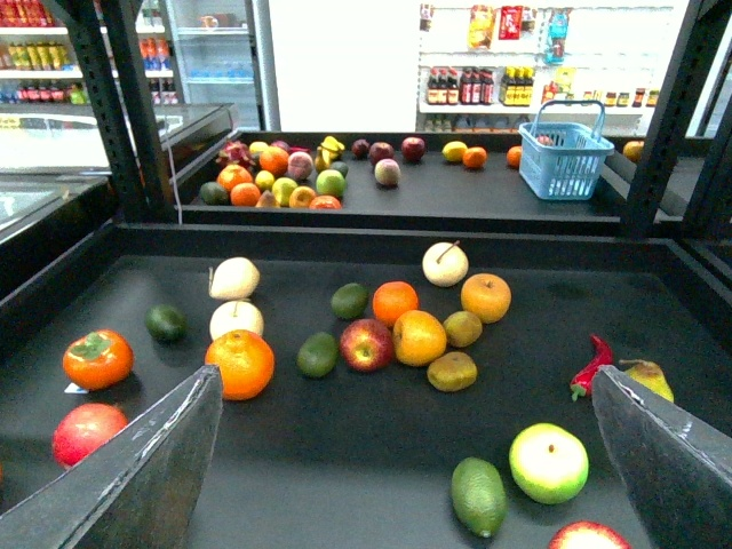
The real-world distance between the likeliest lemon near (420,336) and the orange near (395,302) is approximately 10 centimetres.
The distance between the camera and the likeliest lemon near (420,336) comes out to 69 centimetres.
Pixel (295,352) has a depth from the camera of 74 centimetres.
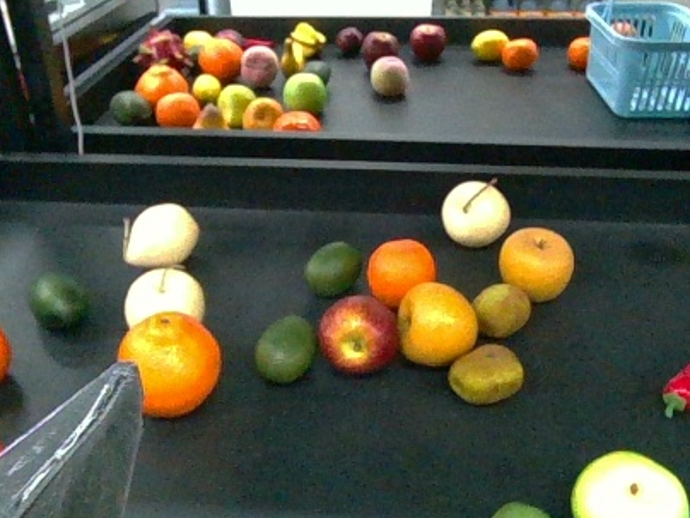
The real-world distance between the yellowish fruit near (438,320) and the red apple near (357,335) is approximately 8 centimetres.
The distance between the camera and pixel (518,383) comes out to 66 centimetres.
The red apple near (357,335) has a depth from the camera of 69 centimetres.
